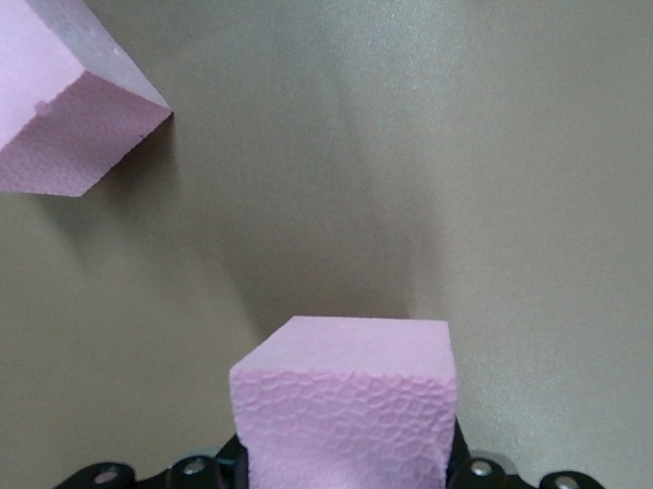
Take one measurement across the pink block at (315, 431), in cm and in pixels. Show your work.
True size: about 5.6 cm
Opposite edges: (237, 431), (452, 431)
Size in the image = 452 - 237 = 215 px
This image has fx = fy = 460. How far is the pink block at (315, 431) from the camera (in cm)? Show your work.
Distance = focal length * true size / size in the image = 460 * 5.6 / 215 = 12.0 cm
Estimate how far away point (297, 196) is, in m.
0.208
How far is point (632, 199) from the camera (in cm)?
20.3
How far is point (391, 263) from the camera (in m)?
0.210
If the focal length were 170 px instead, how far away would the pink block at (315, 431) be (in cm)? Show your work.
Distance = focal length * true size / size in the image = 170 * 5.6 / 215 = 4.4 cm
